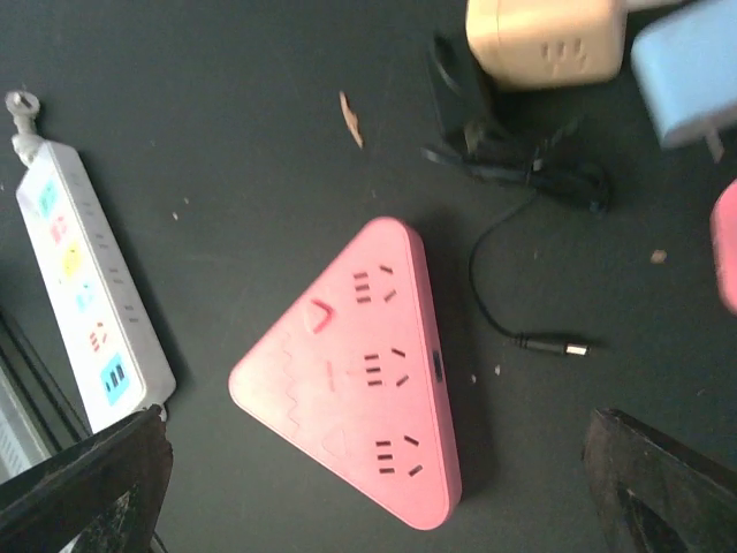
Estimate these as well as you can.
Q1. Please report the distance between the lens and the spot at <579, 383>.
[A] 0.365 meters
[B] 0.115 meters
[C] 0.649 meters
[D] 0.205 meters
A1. [D]

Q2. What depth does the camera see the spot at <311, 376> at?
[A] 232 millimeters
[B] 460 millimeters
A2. [A]

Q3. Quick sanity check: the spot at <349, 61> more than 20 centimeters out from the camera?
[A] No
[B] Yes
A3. [B]

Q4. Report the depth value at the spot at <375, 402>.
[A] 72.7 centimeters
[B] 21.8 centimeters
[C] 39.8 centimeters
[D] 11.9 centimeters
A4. [B]

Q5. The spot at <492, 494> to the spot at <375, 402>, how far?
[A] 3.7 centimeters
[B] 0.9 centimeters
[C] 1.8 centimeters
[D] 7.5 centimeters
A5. [D]

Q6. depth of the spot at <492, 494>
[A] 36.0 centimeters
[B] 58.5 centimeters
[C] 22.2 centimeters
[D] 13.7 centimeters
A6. [C]

